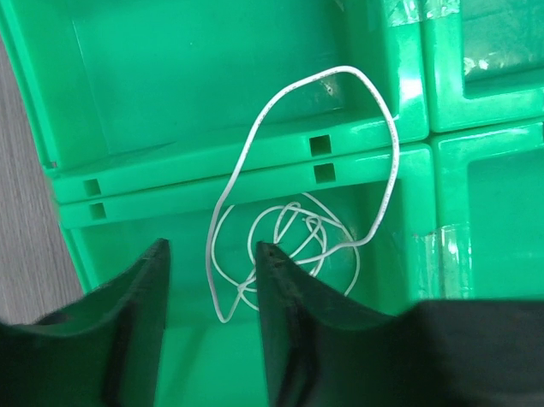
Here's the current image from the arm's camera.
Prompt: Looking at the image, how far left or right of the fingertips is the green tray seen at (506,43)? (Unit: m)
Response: That's 0.136 metres to the right.

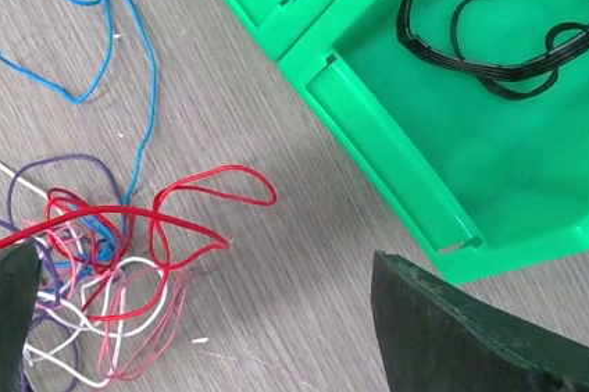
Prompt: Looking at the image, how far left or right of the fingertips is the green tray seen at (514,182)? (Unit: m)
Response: That's 0.140 metres to the right.

